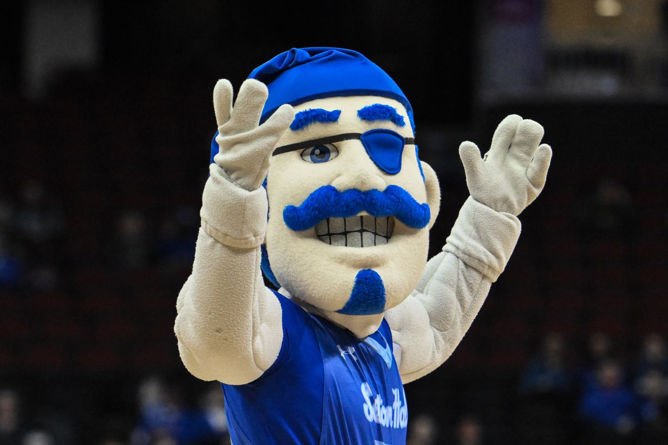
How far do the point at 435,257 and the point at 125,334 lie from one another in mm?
11182

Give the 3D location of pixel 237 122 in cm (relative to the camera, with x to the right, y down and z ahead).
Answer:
(-18, -19, 398)

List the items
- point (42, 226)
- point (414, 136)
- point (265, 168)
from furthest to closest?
point (42, 226)
point (414, 136)
point (265, 168)

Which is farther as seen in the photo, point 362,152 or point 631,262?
point 631,262

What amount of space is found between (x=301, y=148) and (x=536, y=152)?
1.00 metres

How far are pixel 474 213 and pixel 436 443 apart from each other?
9.79 meters

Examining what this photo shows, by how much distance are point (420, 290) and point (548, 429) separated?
9.77 m

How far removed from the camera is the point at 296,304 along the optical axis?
4812mm

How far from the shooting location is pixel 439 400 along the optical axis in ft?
52.5

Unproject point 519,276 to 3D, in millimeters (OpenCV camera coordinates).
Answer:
(1589, 463, 18312)

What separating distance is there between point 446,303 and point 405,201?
955 millimetres

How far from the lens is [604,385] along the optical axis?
15.3m

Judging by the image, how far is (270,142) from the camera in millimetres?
3994

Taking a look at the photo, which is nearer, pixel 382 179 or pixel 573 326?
pixel 382 179

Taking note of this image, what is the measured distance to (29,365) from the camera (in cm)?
1620

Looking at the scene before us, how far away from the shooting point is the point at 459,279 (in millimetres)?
5559

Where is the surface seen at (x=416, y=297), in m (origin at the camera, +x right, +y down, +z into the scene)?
(0.22, 0.20, 5.64)

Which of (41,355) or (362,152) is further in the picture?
(41,355)

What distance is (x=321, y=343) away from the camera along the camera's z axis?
472 cm

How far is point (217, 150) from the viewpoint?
4.55 metres

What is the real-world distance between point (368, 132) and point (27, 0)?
775 inches

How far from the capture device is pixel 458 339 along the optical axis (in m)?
5.70

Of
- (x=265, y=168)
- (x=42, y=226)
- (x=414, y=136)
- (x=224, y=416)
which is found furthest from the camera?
(x=42, y=226)
